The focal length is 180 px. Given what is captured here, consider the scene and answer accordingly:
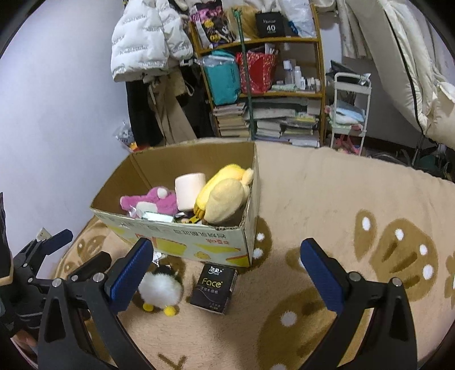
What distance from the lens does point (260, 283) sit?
20.7cm

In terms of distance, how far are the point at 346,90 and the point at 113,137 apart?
1.42m

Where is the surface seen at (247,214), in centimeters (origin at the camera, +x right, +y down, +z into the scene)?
(1.9, 2.4, 16.3)

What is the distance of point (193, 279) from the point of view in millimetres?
231

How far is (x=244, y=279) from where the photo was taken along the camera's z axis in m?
0.22

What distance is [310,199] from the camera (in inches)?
11.47

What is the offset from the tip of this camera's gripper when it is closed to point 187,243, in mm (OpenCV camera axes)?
(-49, 30, 72)

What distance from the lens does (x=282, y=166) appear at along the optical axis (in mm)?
379

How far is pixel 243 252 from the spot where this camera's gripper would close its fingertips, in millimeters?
74

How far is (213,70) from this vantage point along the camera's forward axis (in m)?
0.80

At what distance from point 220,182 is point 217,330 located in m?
0.18

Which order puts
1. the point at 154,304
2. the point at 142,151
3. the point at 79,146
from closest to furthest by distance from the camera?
the point at 154,304 → the point at 142,151 → the point at 79,146

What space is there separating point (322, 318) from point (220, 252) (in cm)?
16.0

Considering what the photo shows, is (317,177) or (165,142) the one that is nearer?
(317,177)

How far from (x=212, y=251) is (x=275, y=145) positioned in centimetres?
35.3

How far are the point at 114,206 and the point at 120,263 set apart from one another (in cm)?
24.6

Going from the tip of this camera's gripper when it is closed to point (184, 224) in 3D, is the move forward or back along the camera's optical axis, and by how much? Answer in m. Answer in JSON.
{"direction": "forward", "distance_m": 0.035}

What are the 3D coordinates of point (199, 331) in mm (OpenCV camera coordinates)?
(-35, 186, 170)

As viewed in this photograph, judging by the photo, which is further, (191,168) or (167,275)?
(191,168)

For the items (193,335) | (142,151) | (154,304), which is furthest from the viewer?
(142,151)

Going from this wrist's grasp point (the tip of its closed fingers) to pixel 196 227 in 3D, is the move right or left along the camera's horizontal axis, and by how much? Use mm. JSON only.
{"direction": "left", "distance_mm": 30}

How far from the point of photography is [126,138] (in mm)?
993

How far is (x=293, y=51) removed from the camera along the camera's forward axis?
81.6 centimetres

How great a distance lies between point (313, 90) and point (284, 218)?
35.25 inches

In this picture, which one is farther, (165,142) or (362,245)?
(165,142)

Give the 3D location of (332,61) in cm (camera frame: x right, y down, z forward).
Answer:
(50.4, -60.6, 54.9)

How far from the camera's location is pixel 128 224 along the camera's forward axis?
0.20 meters
